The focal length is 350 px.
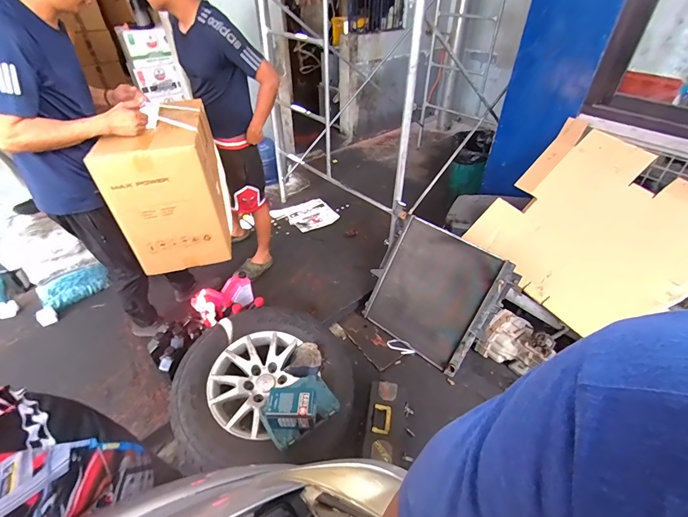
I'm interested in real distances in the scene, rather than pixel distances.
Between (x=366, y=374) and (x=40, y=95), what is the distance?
164.6cm

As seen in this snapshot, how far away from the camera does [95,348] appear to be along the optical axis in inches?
75.84

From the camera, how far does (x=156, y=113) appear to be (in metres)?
1.199

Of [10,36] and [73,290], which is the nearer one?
[10,36]

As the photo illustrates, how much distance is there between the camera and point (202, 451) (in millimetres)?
1246

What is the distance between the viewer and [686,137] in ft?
4.925

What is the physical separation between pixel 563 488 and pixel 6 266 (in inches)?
104.26

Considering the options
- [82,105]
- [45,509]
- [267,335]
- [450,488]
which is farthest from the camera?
[267,335]

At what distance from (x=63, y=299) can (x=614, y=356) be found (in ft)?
8.302

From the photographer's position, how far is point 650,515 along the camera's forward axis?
139 millimetres

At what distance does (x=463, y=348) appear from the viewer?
1.742 metres

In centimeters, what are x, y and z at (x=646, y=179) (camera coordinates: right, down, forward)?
(142.0, -37.0, 163.2)

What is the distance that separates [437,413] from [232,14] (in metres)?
2.748

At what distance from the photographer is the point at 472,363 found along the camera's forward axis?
183.6 centimetres

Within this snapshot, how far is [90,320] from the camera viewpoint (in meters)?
1.955

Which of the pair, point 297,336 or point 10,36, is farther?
point 297,336

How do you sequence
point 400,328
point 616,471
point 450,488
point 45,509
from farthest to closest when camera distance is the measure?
point 400,328, point 45,509, point 450,488, point 616,471

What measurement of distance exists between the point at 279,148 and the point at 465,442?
2.495 metres

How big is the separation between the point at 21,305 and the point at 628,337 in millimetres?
2773

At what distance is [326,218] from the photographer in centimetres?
265.9

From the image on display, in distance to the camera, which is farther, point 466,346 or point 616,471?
point 466,346

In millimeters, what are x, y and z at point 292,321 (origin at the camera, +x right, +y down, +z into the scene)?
(-239, 295, 1630)

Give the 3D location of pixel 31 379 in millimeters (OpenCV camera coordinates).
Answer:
(-1649, 638, 1836)
